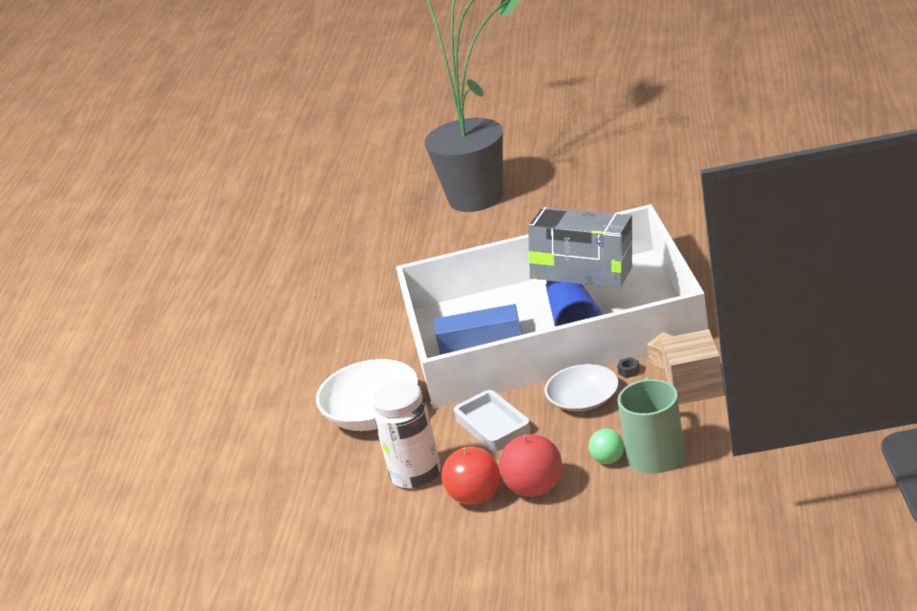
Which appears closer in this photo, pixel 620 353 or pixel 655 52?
pixel 620 353

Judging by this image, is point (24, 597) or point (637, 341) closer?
point (24, 597)

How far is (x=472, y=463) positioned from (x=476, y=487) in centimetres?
2.9

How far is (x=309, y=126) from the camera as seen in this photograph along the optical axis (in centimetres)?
291.3

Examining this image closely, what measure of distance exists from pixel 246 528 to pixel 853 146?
0.87 m

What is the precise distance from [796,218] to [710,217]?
0.290 ft

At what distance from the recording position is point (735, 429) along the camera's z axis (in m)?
1.74

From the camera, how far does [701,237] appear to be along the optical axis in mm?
2334

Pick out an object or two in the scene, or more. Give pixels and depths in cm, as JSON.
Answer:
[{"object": "bowl", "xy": [581, 387], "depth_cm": 206.6}, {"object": "nut", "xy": [629, 368], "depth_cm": 206.6}]

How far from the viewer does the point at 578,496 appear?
6.192 ft

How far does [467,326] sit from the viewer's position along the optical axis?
2174mm

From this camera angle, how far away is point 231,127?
2.97 metres

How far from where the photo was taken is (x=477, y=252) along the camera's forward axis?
227.6cm

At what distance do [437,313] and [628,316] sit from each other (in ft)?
1.08

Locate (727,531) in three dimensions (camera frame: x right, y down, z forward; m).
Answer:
(0.304, 0.256, 1.789)

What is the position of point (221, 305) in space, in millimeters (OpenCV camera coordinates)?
(-364, -1, 2423)

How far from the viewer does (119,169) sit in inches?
114.37
